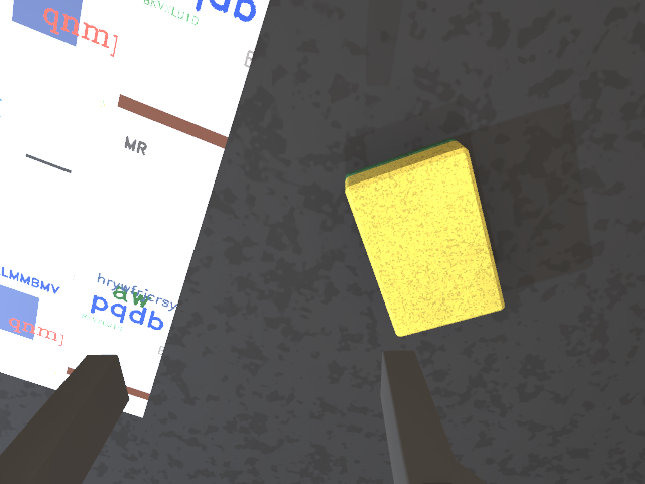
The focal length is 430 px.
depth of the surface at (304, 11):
19.4 centimeters
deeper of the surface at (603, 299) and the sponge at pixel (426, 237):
The surface at (603, 299)
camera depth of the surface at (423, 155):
20.1 centimeters
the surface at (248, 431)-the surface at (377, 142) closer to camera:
The surface at (377, 142)
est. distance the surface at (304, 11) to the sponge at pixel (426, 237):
11.7 centimeters
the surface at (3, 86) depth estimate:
21.3 centimeters
